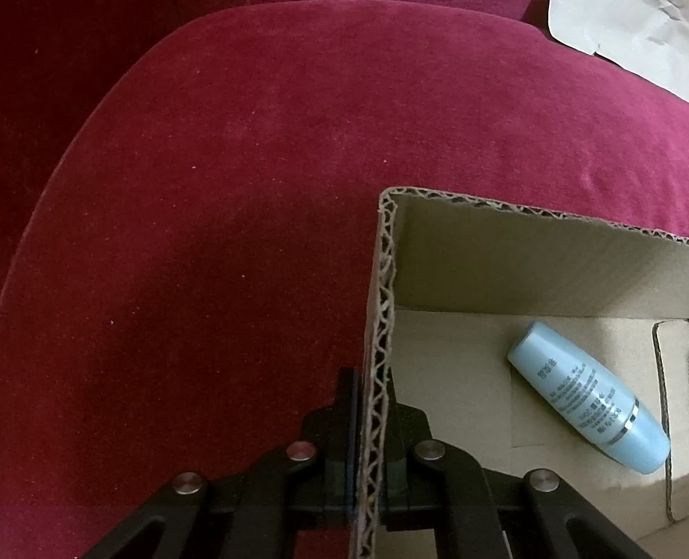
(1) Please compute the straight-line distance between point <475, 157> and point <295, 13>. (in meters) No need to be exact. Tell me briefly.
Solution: From point <475, 157> to point <295, 13> it is 0.23 m.
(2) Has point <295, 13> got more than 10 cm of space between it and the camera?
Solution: Yes.
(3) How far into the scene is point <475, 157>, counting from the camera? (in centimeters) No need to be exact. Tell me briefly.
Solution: In this image, the depth of point <475, 157> is roughly 18 cm.
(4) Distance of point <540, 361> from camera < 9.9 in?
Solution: Yes.
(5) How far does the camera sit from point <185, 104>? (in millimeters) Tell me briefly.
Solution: The distance between the lens and point <185, 104> is 204 mm.
